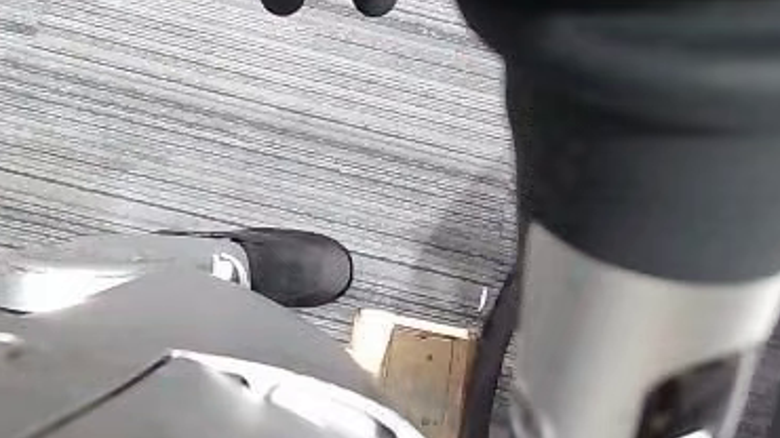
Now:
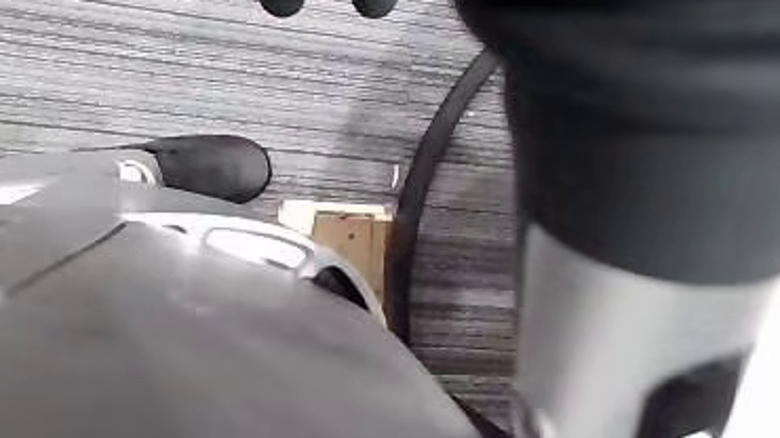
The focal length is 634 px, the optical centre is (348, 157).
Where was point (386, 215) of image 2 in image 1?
[470, 338]
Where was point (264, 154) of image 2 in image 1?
[348, 257]
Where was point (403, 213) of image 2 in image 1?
[488, 341]
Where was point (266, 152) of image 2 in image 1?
[350, 255]
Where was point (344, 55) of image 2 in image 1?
[440, 166]
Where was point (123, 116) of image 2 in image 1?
[215, 202]
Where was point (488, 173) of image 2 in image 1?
hidden
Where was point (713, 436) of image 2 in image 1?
on the gripper
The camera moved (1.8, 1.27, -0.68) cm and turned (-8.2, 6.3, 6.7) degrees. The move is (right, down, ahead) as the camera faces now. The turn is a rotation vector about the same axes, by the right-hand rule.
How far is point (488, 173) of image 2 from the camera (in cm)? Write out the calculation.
Match in image 1: hidden, so can't triangulate
Depth by eye: about 58.0 cm
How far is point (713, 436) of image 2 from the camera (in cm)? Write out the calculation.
Match in image 1: it moves with the camera, so can't triangulate
Depth by eye: about 7.7 cm
